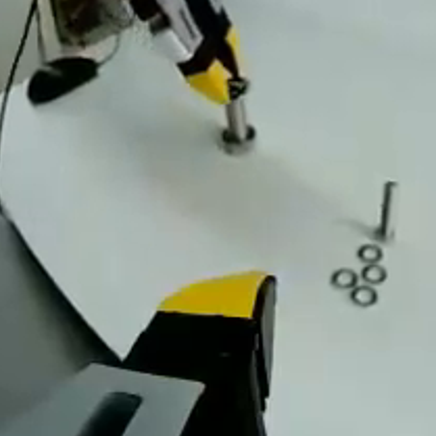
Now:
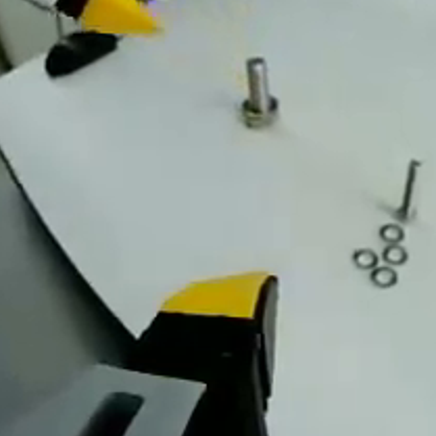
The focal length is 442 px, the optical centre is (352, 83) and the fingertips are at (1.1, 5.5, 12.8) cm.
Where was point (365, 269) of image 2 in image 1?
[344, 289]
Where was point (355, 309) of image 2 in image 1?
[337, 327]
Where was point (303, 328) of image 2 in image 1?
[288, 345]
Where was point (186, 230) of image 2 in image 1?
[169, 253]
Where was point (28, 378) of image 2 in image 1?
[19, 390]
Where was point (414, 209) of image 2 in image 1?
[391, 229]
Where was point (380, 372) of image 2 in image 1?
[365, 387]
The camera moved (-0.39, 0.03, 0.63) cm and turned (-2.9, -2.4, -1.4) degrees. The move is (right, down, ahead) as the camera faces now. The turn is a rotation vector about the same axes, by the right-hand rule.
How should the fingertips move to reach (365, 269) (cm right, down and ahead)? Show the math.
In image 1: (344, 289)
Lens distortion: too large to triangulate
Depth by eye ~ 29.4 cm
Right of the camera ~ 0.9 cm
Down from the camera ~ 13.3 cm
From the fingertips = (right, down, depth) - fingertips = (0.9, 13.3, 29.4) - (1.1, 5.5, 12.8) = (-0.2, 7.8, 16.6) cm
Between the fingers? no
